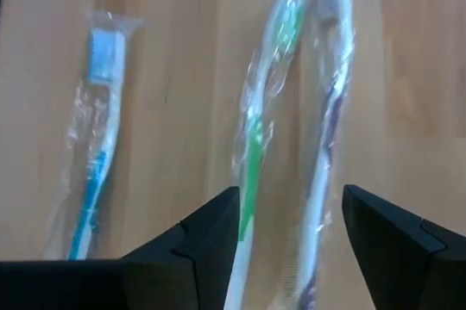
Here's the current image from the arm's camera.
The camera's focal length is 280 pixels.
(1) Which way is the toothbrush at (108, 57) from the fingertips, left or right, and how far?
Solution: 0.102 m left
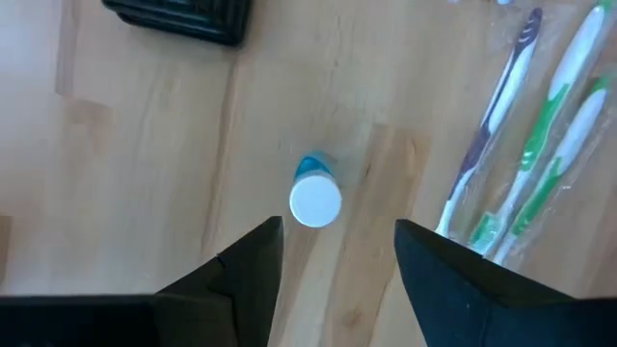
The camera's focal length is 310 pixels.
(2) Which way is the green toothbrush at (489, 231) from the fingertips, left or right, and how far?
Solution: 0.120 m right
